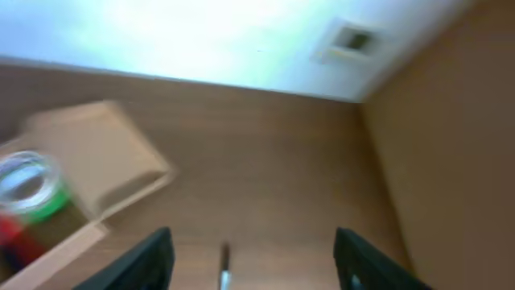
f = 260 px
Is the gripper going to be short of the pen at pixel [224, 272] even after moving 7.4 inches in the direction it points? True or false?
true
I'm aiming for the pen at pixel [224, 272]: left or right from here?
left
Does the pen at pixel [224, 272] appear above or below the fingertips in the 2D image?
below
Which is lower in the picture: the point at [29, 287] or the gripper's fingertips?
the point at [29, 287]
